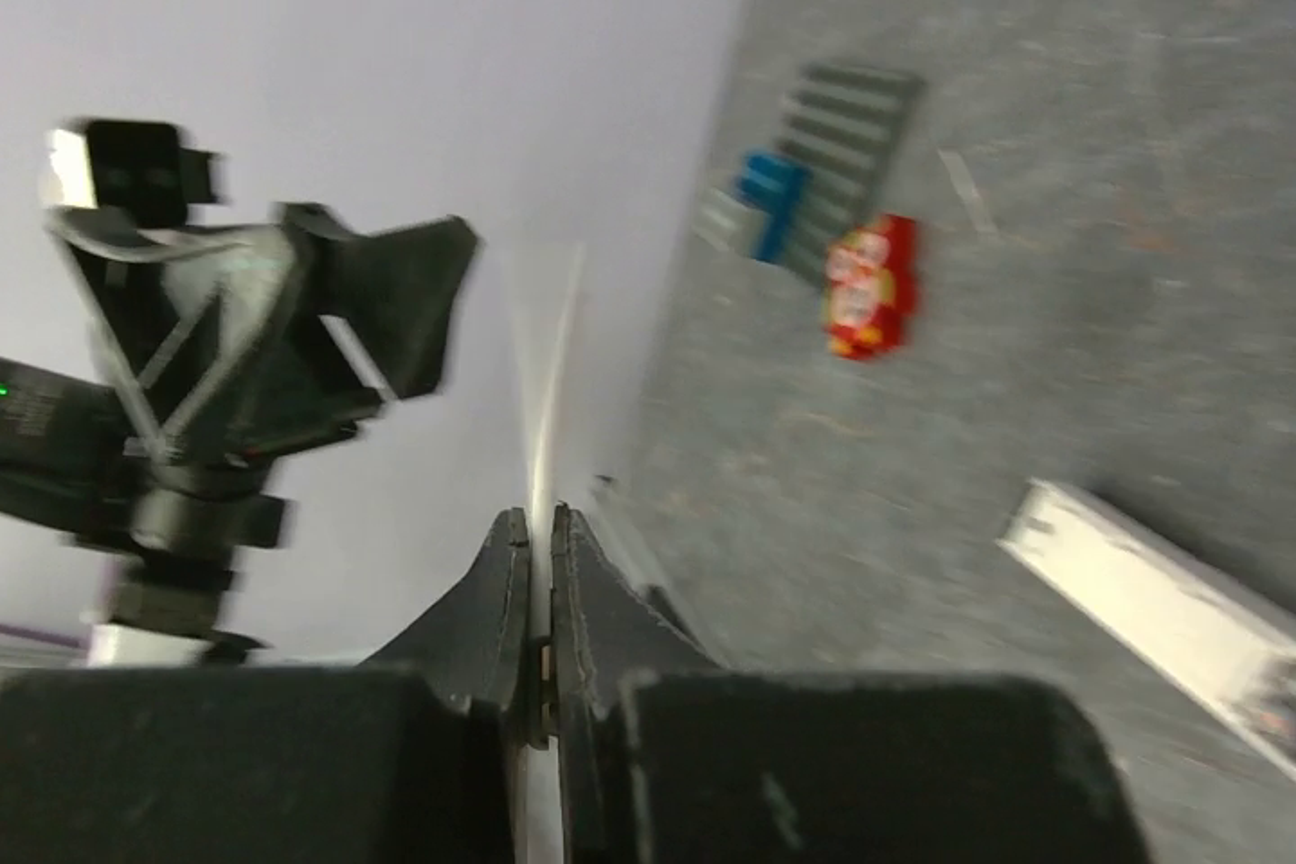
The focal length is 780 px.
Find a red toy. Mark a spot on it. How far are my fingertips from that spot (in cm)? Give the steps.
Where the fingertips would meet: pixel (543, 524), depth: about 14.9 cm
Red toy: pixel (870, 265), depth: about 41.0 cm
Forward = object depth - fingertip depth = 41.0 - 14.9 = 26.1 cm
Right of the fingertips: about 17.0 cm
Down from the fingertips: about -10.6 cm
Straight-line distance = sqrt(forward^2 + right^2 + down^2) = sqrt(26.1^2 + 17.0^2 + (-10.6)^2) = 32.9 cm
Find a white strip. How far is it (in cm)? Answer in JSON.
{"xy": [1167, 603], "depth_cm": 23.2}
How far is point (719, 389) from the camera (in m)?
0.60
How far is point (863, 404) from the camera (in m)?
0.43
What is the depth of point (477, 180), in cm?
72.8
